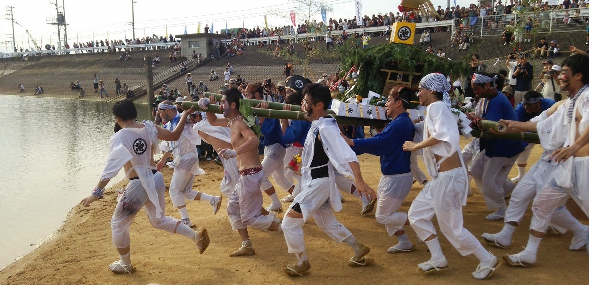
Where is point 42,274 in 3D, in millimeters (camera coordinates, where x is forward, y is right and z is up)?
(5496, -3145, -1648)

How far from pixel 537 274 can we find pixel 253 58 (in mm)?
33030

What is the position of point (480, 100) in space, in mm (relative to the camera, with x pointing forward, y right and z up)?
(6281, 2658, 597)

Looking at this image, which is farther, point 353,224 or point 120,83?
point 120,83

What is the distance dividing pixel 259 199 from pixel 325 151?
4.42 ft

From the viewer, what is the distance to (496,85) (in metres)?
6.11

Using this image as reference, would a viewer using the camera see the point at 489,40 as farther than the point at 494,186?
Yes

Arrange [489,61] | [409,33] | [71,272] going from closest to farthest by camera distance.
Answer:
[71,272] → [409,33] → [489,61]

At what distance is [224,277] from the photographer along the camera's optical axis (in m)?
4.96

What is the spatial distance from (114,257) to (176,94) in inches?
904

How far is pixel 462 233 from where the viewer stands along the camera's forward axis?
4266mm

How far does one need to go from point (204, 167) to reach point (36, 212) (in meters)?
4.16

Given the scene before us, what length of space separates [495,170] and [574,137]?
174 centimetres

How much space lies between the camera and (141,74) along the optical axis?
43.3 m

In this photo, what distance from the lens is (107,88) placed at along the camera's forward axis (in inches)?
1695

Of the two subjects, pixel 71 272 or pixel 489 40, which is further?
pixel 489 40

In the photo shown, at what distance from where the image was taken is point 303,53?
31.4 m

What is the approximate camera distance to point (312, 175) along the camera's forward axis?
4.57 m

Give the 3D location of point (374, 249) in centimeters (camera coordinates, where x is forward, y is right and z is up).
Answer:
(538, 98, -131)

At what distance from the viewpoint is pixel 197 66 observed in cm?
3900

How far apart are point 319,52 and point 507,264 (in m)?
21.5

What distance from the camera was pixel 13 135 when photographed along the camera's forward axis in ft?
69.9

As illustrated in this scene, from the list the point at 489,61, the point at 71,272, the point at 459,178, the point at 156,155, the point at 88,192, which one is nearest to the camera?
the point at 459,178
